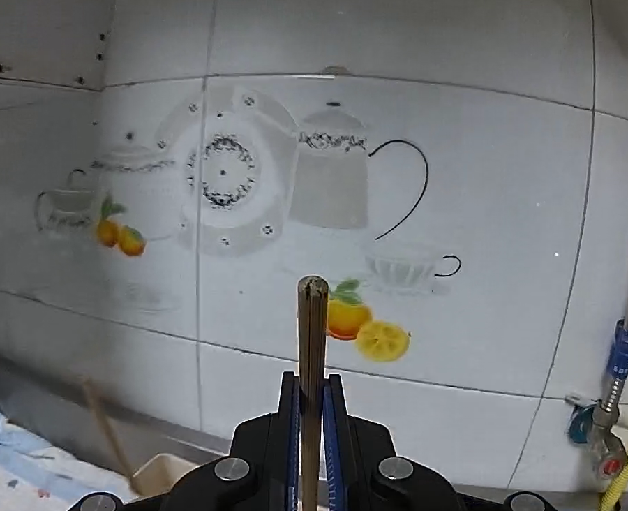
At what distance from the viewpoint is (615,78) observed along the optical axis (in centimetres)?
26.9

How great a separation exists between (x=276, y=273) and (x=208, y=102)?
0.165 m

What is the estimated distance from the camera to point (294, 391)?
0.112 metres

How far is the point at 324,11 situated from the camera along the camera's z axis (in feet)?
1.049

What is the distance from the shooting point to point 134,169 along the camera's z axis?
390 mm

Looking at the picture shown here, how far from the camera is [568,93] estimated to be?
0.284m

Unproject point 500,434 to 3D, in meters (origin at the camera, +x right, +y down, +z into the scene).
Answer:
(0.176, 0.165, 0.350)

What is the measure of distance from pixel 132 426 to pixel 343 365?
0.250m

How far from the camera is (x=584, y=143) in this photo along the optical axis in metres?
0.288

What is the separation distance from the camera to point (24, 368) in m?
0.493

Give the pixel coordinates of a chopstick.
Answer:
[310, 349]

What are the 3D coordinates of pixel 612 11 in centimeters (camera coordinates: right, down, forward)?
(25.4, -21.2, 25.6)

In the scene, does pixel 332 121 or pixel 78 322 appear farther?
pixel 78 322

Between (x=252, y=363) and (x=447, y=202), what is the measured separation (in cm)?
23.0

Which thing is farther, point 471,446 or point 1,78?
point 471,446

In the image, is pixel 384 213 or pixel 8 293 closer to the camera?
pixel 384 213

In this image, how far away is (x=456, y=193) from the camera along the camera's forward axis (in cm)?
32.4

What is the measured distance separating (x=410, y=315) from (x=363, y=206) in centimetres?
9.8
